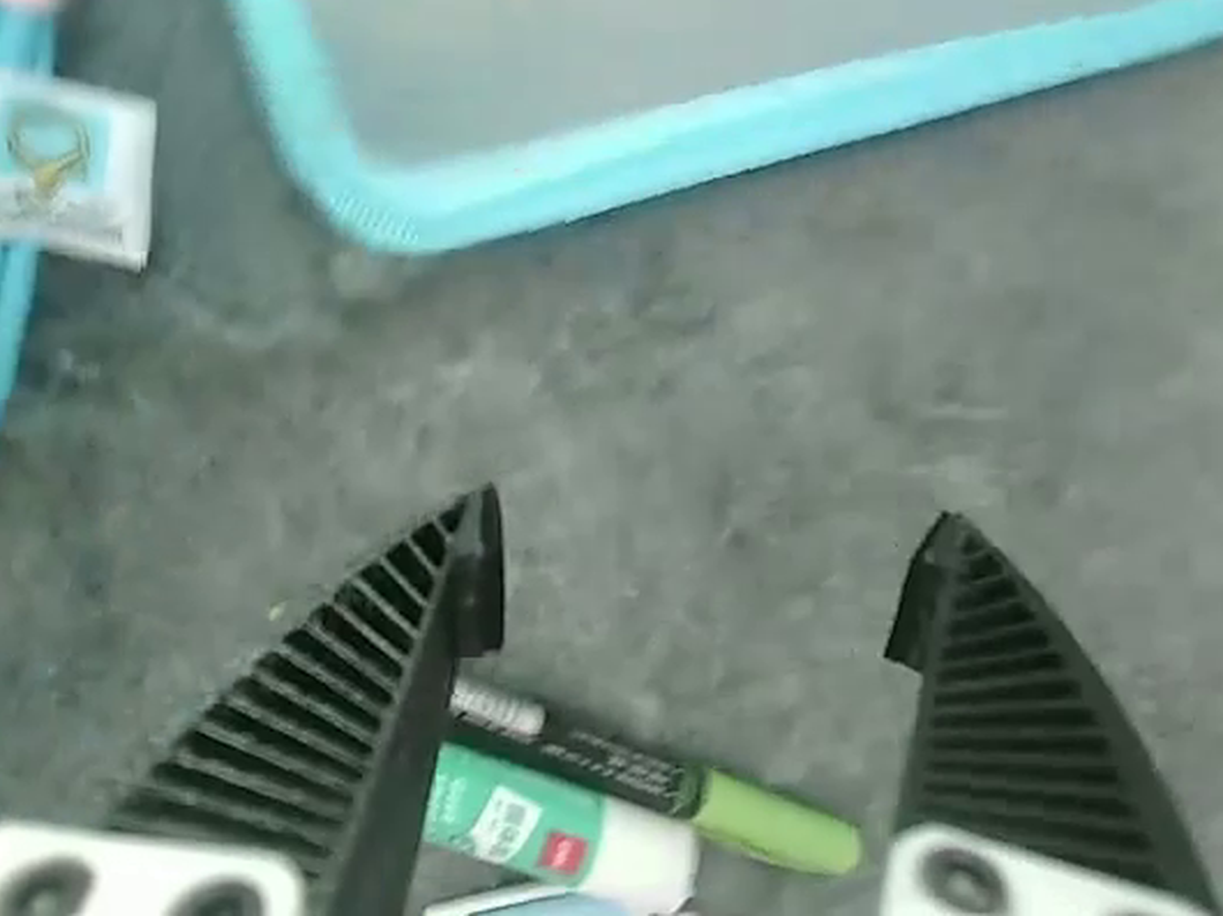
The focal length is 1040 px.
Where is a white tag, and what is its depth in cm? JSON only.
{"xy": [65, 153], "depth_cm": 19.9}
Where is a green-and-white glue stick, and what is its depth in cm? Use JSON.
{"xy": [501, 813], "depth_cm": 21.7}
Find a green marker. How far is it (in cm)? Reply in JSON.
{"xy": [737, 813], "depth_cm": 23.2}
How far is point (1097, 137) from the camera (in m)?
0.235
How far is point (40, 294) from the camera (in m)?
0.206
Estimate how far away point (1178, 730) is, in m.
0.257
